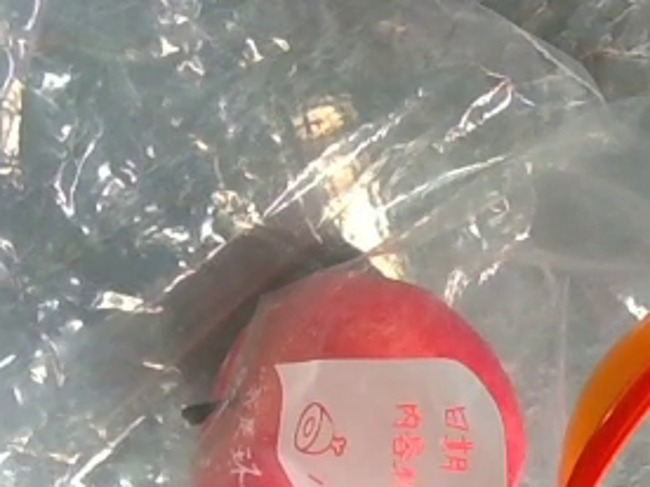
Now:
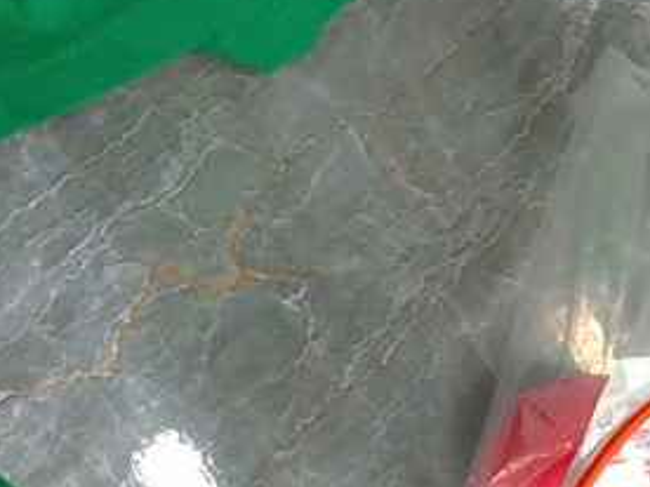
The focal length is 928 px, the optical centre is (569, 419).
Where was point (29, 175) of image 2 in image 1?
out of view
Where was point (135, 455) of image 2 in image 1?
out of view
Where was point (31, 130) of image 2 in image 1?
out of view
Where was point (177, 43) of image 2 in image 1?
out of view
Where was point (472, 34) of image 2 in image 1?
out of view
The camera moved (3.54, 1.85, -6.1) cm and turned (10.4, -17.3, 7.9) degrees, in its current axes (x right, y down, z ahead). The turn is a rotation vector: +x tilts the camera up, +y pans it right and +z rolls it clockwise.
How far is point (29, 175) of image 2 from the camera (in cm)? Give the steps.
In image 1: out of view, so can't triangulate
Estimated depth: about 28.6 cm
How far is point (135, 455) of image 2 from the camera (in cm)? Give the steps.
In image 1: out of view, so can't triangulate
Estimated depth: about 30.2 cm
